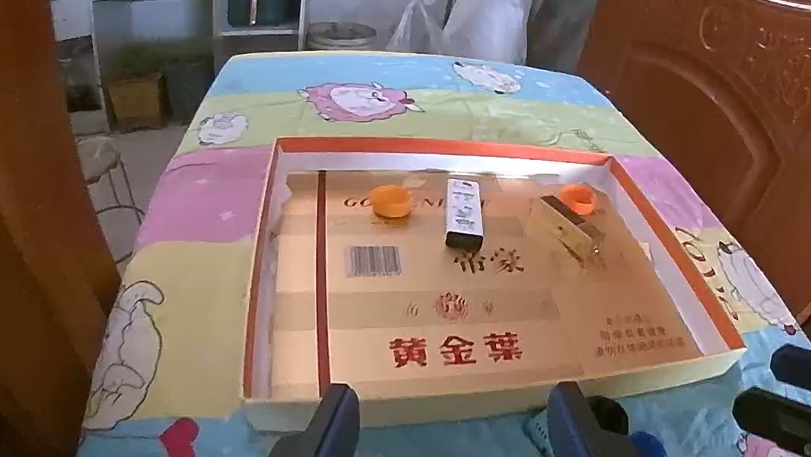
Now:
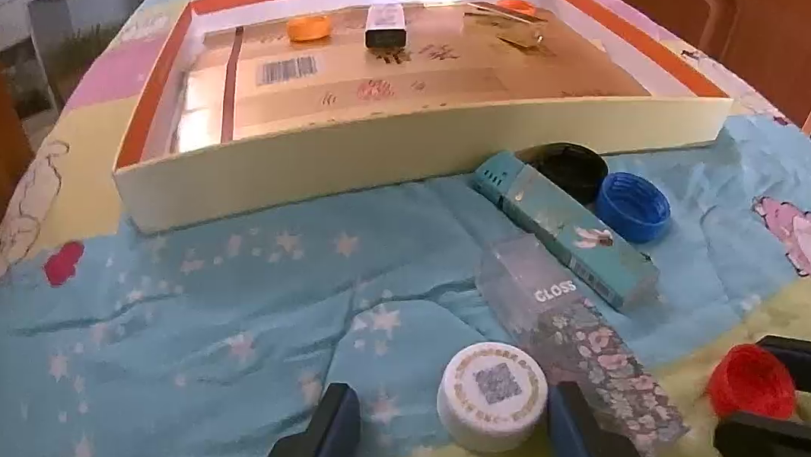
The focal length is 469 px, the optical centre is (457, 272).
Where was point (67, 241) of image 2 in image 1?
[181, 416]
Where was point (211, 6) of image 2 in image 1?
[297, 146]
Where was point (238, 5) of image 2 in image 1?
[324, 151]
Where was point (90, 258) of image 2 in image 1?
[206, 441]
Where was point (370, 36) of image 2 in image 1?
[451, 237]
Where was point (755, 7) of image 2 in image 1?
[796, 169]
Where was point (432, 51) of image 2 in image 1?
[502, 258]
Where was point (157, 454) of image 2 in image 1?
out of view
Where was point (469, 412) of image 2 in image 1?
out of view
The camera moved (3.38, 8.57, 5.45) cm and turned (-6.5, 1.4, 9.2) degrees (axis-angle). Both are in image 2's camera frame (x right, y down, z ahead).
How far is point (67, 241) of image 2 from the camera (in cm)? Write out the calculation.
Match in image 1: (181, 416)
Lens distortion: too large to triangulate
Estimated depth ~ 14.8 cm
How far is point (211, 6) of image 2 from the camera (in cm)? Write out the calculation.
Match in image 1: (297, 146)
Lens distortion: too large to triangulate
Estimated depth ~ 27.4 cm
